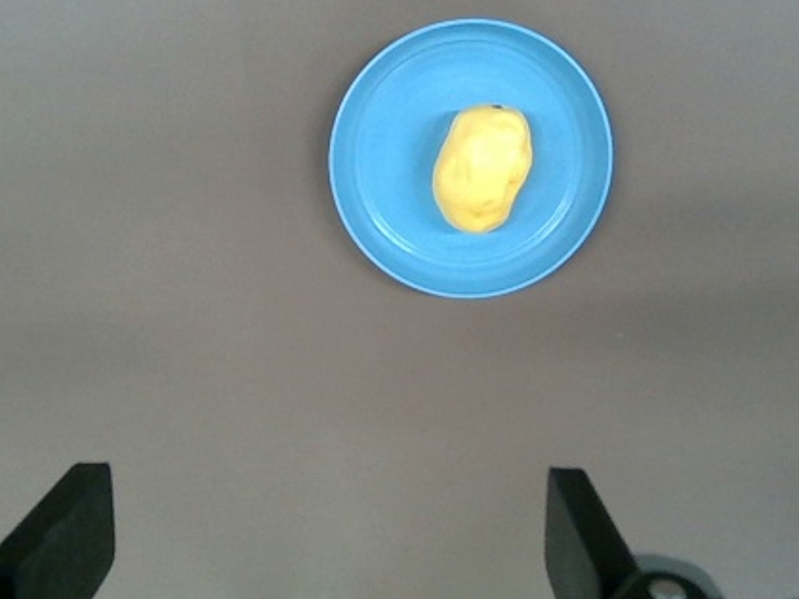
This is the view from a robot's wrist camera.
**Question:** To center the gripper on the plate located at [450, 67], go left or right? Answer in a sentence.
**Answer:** The side of the gripper that the plate located at [450, 67] is on is the right.

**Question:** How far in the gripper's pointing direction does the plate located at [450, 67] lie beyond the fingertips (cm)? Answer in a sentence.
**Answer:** The plate located at [450, 67] lies ahead of the gripper tips, along the gripper axis, by 37.1 cm.

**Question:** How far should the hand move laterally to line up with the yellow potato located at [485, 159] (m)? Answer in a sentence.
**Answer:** The left-right offset of the yellow potato located at [485, 159] with respect to the end effector is 0.079 m right.

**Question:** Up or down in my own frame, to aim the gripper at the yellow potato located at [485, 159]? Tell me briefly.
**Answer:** It's up.

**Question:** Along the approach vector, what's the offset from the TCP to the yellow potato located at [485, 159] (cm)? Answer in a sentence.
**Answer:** Projected onto the approach axis, the distance from the fingertips to the yellow potato located at [485, 159] comes to 33.2 cm.

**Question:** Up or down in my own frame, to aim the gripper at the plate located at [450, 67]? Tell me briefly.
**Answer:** Go up.

